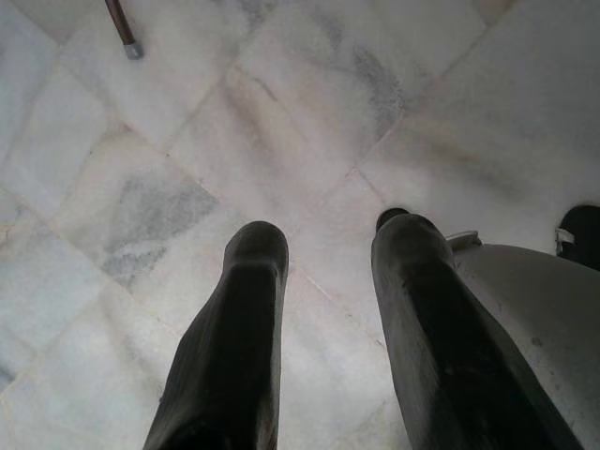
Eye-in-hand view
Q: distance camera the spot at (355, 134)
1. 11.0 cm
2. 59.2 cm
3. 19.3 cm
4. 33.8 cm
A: 2
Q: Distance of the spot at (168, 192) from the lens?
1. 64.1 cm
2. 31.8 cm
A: 1
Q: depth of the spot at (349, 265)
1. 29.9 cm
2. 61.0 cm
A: 2
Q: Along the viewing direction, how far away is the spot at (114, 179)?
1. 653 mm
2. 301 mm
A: 1
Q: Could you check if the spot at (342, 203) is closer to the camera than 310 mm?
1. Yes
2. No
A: 2
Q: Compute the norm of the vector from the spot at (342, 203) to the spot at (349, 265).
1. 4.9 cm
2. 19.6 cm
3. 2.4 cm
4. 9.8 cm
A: 4
